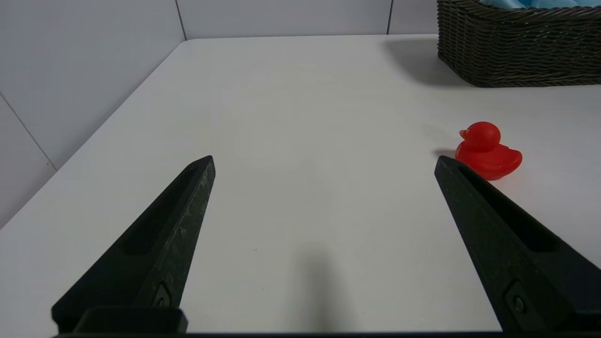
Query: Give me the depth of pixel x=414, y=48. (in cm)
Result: 52.5 cm
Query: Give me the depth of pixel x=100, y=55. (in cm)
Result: 36.8 cm
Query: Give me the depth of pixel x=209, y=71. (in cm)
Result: 47.3 cm
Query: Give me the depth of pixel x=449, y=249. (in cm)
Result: 21.9 cm
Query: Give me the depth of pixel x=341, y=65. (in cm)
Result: 47.3 cm
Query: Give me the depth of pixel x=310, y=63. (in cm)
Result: 48.3 cm
